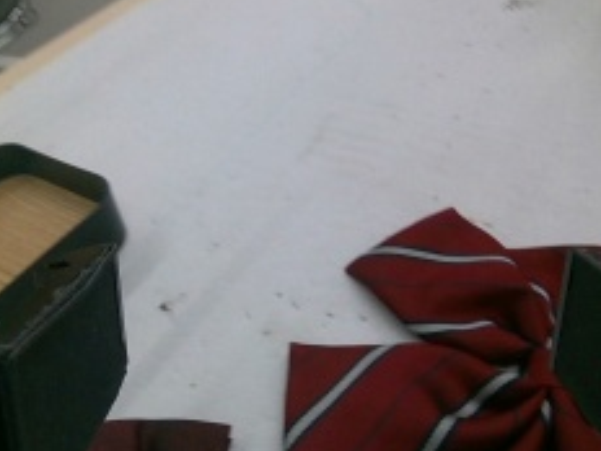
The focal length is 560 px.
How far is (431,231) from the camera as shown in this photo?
0.255 m

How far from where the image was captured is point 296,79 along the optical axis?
14.76 inches

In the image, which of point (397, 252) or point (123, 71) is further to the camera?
point (123, 71)

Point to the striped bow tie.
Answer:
(457, 371)

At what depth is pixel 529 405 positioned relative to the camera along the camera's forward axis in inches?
7.42

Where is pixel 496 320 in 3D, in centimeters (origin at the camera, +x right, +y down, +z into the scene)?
(7.6, 3.7, 22.1)

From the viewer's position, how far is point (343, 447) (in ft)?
0.623

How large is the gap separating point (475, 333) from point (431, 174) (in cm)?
10.5

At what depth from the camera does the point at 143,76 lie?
1.308 feet

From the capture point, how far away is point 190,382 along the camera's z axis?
0.730 ft

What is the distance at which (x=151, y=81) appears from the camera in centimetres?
39.3

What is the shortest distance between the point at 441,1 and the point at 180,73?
0.202 metres

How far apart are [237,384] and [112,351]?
134mm

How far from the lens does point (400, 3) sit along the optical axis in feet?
1.420

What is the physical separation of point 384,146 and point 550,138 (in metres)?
0.087

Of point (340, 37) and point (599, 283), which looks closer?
point (599, 283)

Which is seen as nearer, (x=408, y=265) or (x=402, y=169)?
(x=408, y=265)

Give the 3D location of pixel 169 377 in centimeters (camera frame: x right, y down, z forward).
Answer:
(-5.3, 6.2, 22.5)
